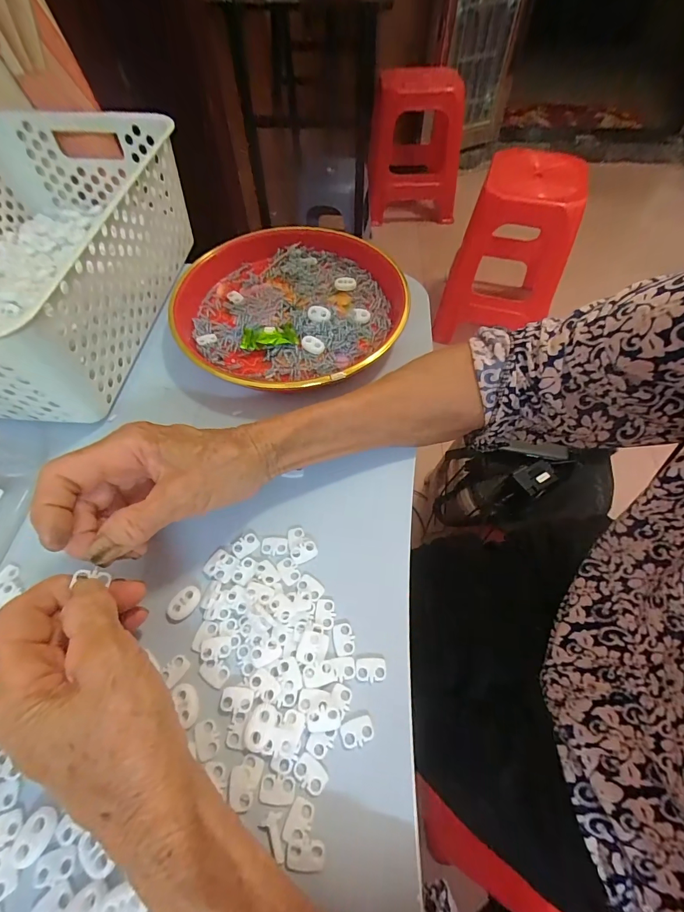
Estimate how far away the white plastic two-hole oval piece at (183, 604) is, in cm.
25.2
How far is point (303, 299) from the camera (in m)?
0.36
